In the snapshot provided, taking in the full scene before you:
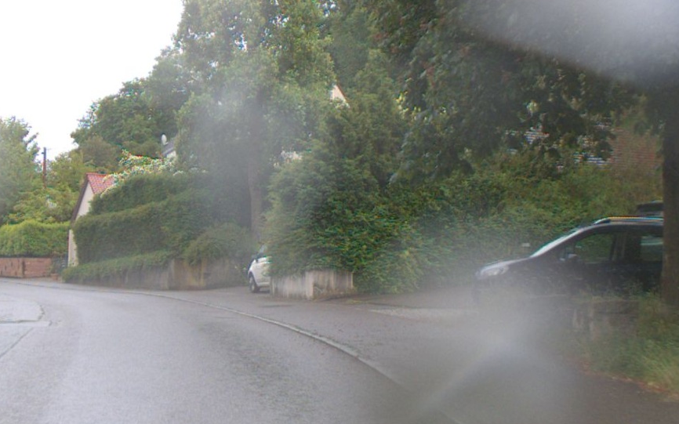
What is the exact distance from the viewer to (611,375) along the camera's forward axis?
12.1 metres

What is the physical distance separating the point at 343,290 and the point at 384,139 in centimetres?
371

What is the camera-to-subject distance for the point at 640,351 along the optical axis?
12021 mm

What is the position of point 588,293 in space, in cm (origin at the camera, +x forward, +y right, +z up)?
(1729, 328, -103)

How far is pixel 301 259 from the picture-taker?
31.4 metres

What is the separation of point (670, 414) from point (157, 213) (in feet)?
140

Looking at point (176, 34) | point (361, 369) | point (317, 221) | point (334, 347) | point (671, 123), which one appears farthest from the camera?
point (176, 34)

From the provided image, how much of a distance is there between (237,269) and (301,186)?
48.3ft

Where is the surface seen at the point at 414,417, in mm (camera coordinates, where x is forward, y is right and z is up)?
(9605, 550, -1465)

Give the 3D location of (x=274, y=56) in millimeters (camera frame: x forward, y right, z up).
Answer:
(46527, -2383, 5481)

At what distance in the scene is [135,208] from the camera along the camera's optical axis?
54.0 m

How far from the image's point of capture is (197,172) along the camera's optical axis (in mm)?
50511

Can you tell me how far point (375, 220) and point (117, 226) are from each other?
2748 cm

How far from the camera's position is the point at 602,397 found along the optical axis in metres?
10.3

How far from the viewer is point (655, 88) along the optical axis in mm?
13656

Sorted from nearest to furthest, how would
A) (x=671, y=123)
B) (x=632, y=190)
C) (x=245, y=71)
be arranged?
(x=671, y=123) < (x=632, y=190) < (x=245, y=71)

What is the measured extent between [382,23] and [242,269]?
27958 mm

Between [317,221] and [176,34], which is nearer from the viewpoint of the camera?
[317,221]

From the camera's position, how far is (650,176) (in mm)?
38841

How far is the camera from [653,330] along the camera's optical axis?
1400cm

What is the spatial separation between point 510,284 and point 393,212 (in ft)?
40.8

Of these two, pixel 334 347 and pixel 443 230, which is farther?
pixel 443 230
